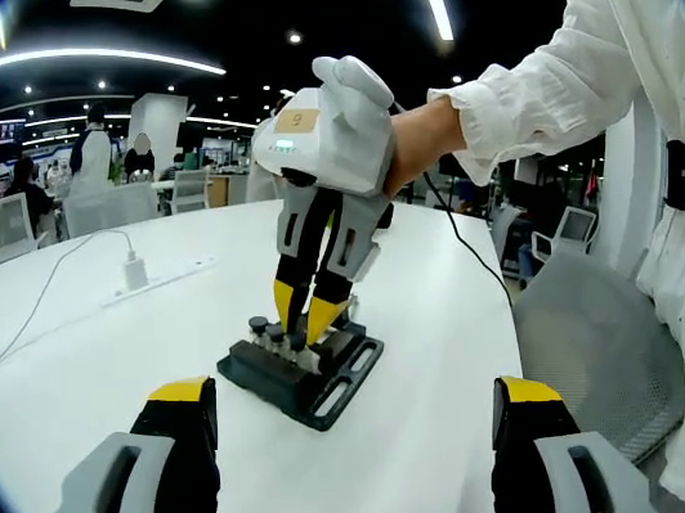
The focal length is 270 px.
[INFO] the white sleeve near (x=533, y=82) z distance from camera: 0.165 m.
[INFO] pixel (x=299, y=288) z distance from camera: 0.216 m.
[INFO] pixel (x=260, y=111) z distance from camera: 5.277 m.
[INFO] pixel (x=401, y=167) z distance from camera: 0.186 m.
